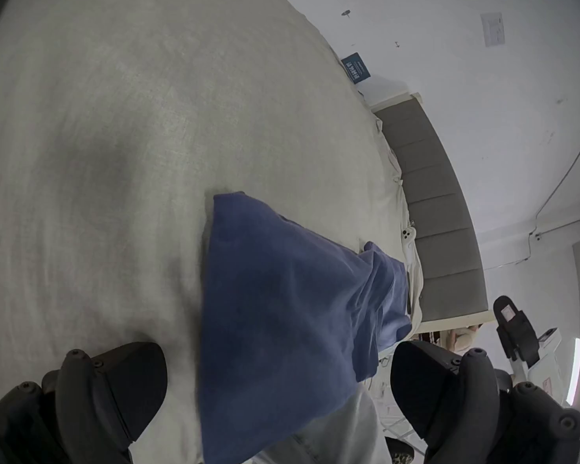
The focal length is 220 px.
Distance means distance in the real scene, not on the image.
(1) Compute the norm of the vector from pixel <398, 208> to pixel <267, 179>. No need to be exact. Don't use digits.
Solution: Twenty-nine inches.
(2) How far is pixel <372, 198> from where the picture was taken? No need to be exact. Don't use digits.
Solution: Eighteen inches.
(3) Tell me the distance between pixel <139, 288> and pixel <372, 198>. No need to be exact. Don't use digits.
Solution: Nineteen inches.
